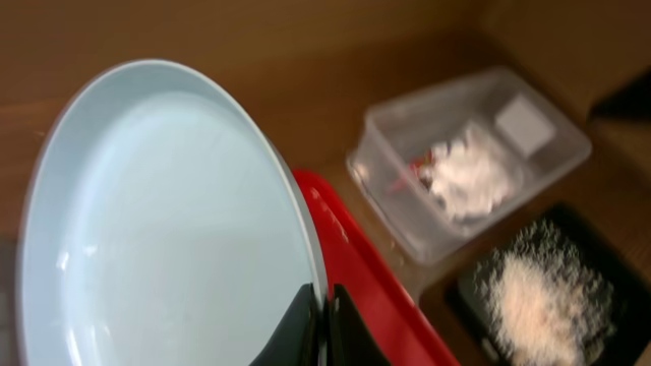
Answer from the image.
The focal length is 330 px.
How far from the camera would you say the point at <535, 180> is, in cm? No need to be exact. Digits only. 55
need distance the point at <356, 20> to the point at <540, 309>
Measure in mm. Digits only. 545
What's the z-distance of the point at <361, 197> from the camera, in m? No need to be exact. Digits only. 0.45
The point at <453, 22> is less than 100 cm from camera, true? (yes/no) Yes
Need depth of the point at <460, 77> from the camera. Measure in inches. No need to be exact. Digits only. 27
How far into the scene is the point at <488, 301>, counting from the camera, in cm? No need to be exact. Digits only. 42
